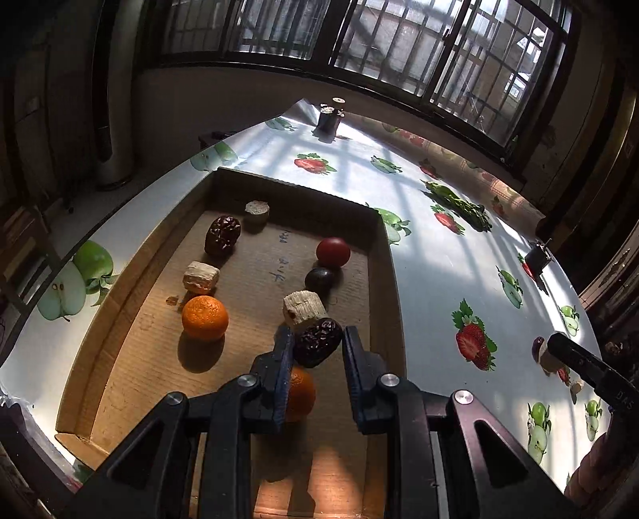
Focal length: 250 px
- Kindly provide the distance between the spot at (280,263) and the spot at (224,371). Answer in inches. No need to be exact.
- 4 in
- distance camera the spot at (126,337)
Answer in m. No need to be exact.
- 0.14 m
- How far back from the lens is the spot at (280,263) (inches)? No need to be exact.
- 9 in
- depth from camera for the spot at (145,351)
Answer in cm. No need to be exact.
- 14 cm
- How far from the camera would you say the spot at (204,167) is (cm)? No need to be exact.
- 28 cm
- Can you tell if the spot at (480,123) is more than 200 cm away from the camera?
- no
